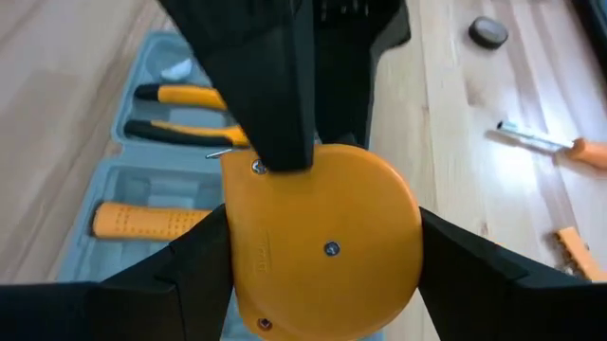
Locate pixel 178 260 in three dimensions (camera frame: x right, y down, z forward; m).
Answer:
(-0.026, 0.020, 0.066)

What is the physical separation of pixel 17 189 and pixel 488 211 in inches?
15.04

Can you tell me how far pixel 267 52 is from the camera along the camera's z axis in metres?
0.071

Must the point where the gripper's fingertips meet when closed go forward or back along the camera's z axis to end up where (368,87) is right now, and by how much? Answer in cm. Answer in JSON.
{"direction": "forward", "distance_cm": 2.1}

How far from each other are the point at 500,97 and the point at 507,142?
61 millimetres

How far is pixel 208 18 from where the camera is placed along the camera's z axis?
0.072 meters

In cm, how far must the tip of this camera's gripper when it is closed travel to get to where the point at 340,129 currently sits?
4.3

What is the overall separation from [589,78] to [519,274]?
46.9 centimetres

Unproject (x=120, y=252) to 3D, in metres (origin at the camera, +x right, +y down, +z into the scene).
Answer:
(-0.124, 0.058, 0.209)

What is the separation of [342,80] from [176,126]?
152 millimetres

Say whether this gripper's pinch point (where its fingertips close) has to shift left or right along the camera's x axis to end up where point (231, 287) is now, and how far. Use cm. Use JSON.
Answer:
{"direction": "left", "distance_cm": 3.1}

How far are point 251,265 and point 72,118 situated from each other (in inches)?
9.96

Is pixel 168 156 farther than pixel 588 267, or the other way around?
pixel 588 267

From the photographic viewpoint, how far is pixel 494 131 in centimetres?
32.0

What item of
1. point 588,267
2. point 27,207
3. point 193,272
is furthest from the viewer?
point 588,267

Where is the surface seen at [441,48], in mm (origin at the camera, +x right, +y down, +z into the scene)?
(166, -142, 364)

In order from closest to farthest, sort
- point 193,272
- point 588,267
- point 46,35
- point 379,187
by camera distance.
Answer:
point 193,272
point 379,187
point 588,267
point 46,35

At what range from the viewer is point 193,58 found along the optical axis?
285 millimetres

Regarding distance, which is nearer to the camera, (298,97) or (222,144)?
(298,97)

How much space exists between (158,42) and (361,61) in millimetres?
226

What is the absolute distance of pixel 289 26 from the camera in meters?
0.068

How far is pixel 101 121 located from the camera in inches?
10.14

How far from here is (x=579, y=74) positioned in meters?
0.383

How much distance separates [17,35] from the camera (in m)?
0.282

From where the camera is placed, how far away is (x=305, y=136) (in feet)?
0.250

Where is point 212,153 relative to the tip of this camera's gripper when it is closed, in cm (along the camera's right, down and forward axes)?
(-7.7, -2.9, 12.4)

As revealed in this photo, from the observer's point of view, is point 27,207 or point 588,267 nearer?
point 27,207
